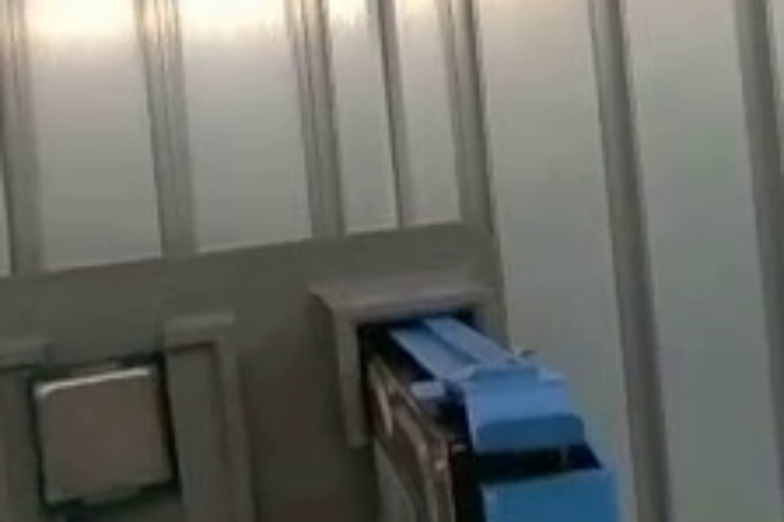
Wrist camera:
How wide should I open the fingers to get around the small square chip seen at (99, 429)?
3.1 centimetres or so.

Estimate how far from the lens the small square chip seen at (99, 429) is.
34.8 centimetres, roughly.

